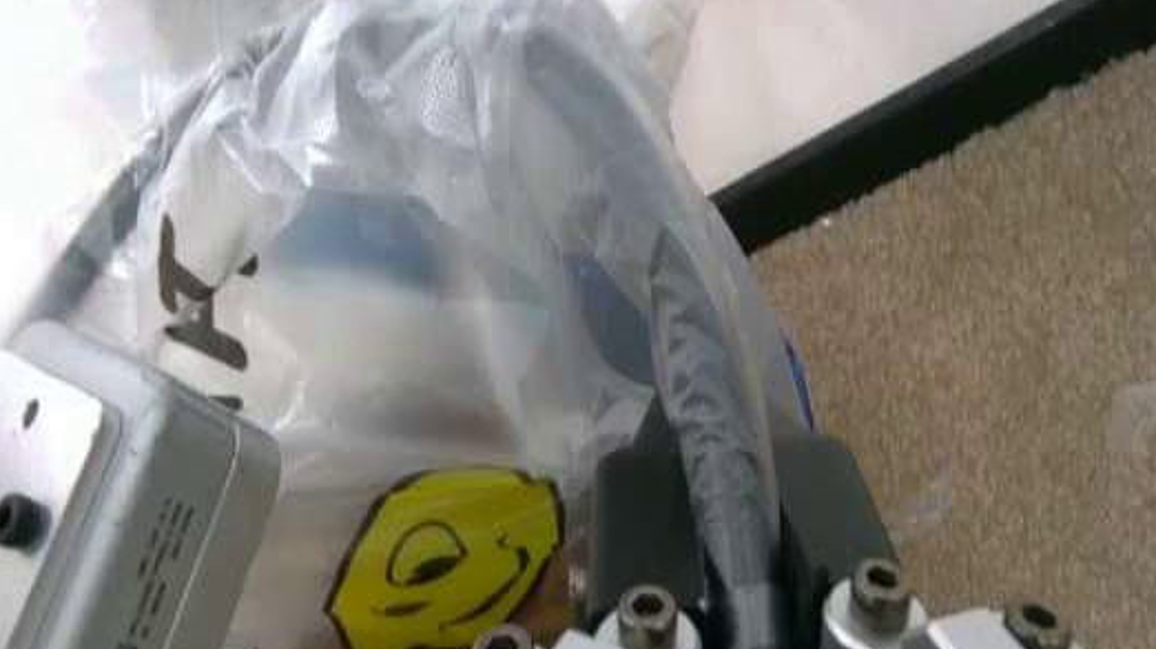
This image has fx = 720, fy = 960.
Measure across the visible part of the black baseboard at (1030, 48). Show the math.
Actual size ≈ 3.9 cm
Edges: (1019, 27), (1051, 88)
Size in the image = √((1051 − 1019)² + (88 − 27)²) = 69 px
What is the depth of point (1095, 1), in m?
0.410
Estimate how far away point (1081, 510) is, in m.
0.362
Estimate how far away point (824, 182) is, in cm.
47.4
